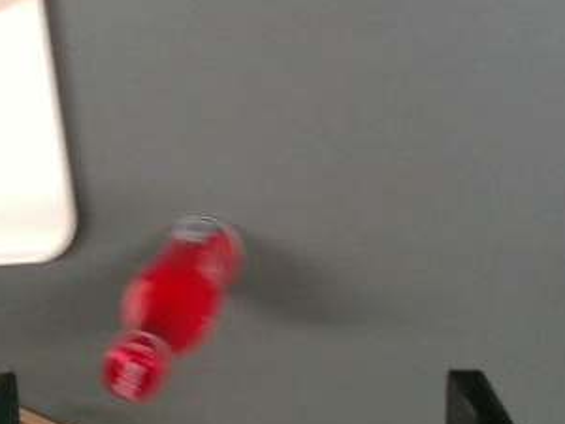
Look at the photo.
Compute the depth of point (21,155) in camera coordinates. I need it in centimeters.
52.7
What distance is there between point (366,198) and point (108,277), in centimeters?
20.1
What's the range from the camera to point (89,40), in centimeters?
50.2
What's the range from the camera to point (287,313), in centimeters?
54.8
